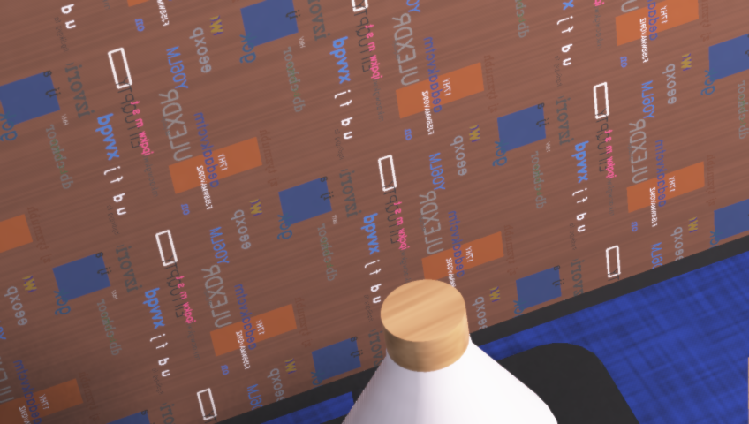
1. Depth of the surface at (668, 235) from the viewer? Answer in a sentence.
It's roughly 106.7 cm from the lens.
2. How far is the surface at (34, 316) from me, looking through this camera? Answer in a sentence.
I'd say 96.6 cm.
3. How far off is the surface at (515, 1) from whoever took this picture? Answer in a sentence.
The camera is 94.7 cm from the surface at (515, 1).
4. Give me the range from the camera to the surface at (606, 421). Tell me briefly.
Looks like 117.8 cm.
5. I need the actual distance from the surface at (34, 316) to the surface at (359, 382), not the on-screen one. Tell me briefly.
~16.6 cm
